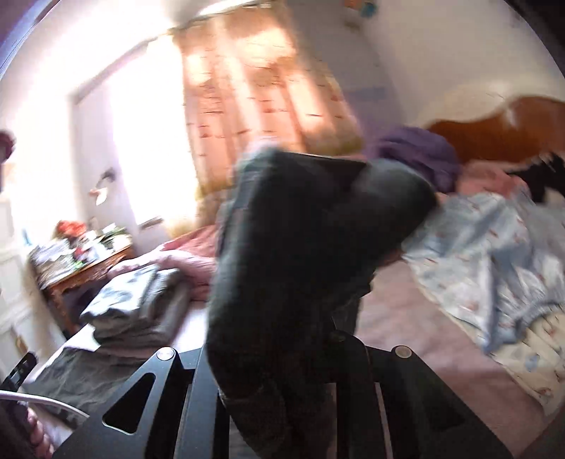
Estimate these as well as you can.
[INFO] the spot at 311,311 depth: 7.2 cm.
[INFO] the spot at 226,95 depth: 129.4 cm.
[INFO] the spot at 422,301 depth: 30.4 cm.
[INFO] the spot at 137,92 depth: 123.7 cm.
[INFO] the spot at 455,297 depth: 25.2 cm.
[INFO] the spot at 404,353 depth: 6.2 cm.
